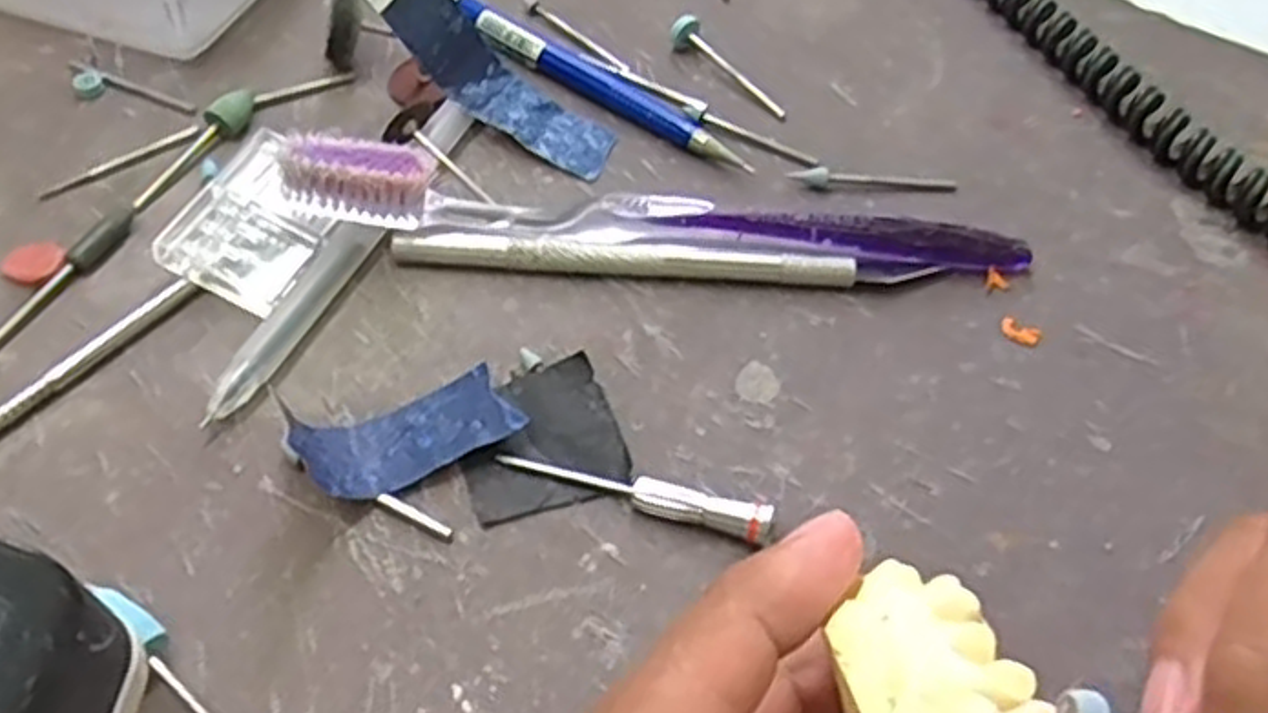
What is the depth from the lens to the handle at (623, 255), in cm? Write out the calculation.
Opposite edges: (388, 246), (860, 270)
True span across the view ≈ 11.8 cm
Apparent span = √((860 − 388)² + (270 − 246)²) = 473 px
Focal length ≈ 1060 px
Depth = focal length × true span / apparent span = 1060 × 11.8 / 473 = 26.4 cm
